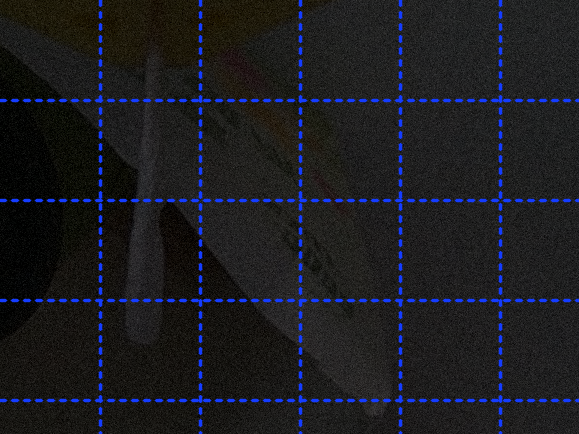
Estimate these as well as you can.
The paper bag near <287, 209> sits 210 mm from the camera.
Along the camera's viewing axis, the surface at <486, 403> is 483 mm out.
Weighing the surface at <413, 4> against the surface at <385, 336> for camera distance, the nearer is the surface at <413, 4>.
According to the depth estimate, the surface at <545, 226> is 441 mm from the camera.
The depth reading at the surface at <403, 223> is 440 mm.
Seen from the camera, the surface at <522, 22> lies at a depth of 402 mm.
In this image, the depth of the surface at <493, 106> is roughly 417 mm.
